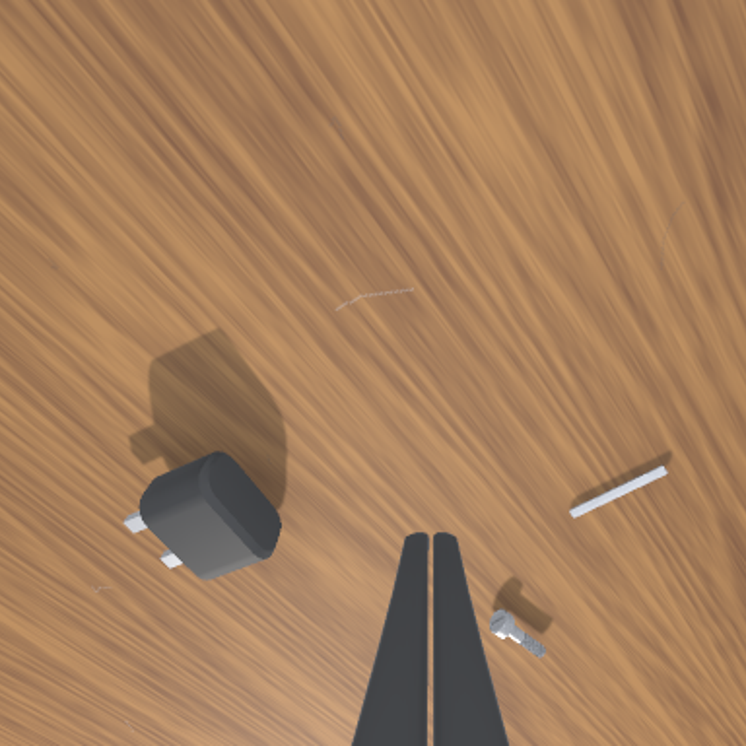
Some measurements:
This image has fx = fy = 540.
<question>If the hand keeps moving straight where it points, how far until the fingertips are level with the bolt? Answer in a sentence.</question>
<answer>The approach-axis offset between the TCP and the bolt is 0.081 meters.</answer>
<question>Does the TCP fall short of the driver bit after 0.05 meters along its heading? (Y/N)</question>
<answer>Y.</answer>
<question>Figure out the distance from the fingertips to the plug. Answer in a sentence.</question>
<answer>The Euclidean distance from the gripper fingertips to the plug is 0.120 meters.</answer>
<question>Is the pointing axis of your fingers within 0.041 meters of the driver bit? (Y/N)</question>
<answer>N.</answer>
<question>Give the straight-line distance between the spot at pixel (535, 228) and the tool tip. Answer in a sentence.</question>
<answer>Distance from the claw tips to the spot at pixel (535, 228) is estimated at 0.105 meters.</answer>
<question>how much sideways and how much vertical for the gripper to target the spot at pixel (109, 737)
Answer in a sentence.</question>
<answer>Lining up the fingers on the spot at pixel (109, 737) means moving them 0.188 meters left and 0.252 meters down.</answer>
